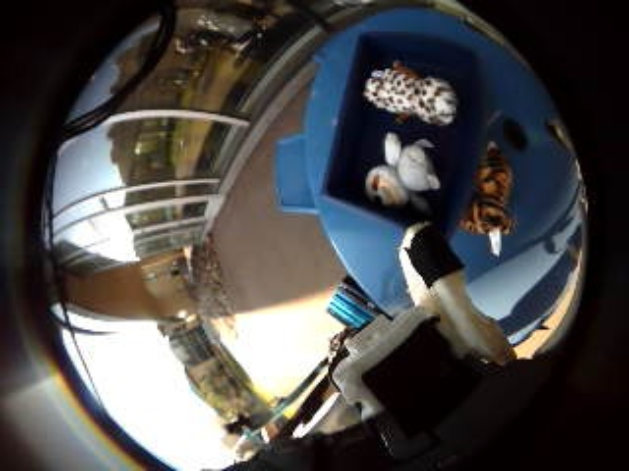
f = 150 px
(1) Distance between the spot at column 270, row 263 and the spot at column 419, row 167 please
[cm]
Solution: 202.2 centimeters
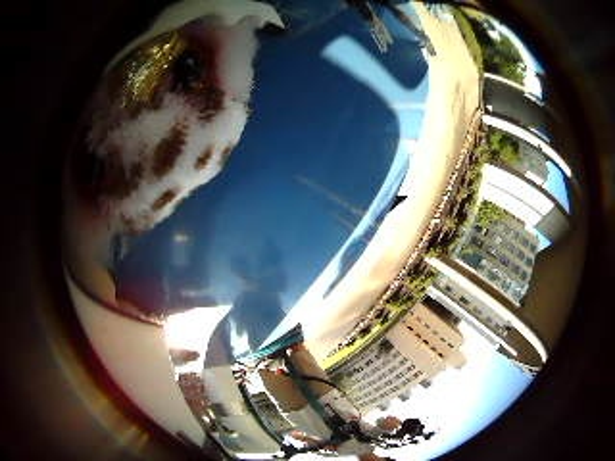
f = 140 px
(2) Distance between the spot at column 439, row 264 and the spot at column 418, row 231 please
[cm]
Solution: 237.3 centimeters
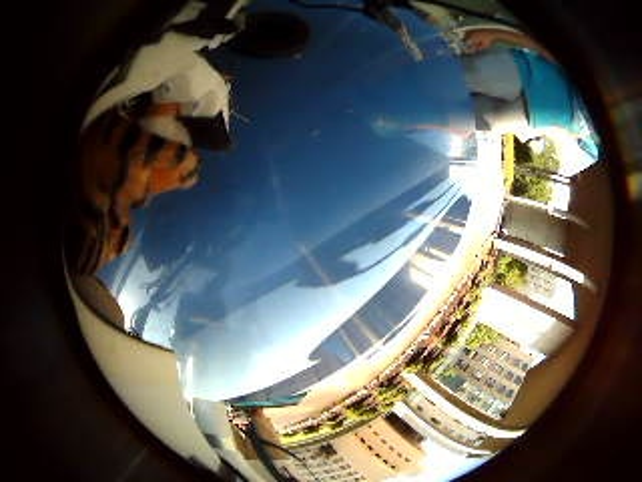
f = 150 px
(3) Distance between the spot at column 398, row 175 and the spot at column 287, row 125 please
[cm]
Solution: 12.6 centimeters
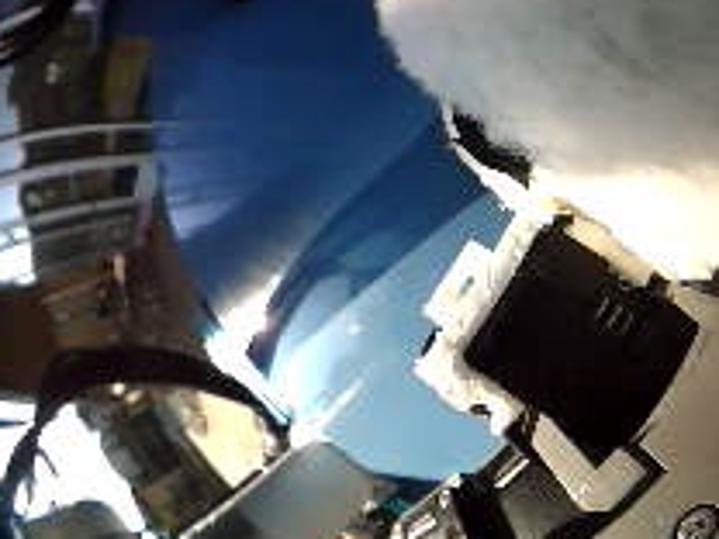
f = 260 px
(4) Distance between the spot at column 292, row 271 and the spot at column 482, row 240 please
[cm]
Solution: 9.9 centimeters
